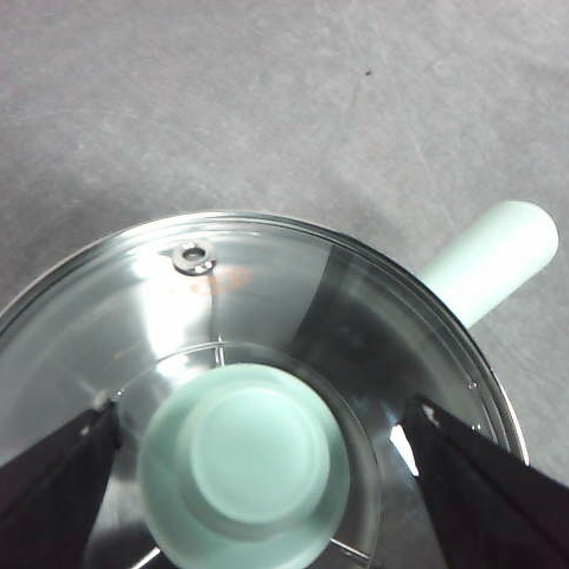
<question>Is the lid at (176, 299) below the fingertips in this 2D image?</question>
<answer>No.</answer>
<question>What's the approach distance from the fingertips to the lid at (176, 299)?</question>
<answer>The lid at (176, 299): 6.5 centimeters.</answer>
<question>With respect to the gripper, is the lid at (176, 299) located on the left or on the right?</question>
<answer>Left.</answer>
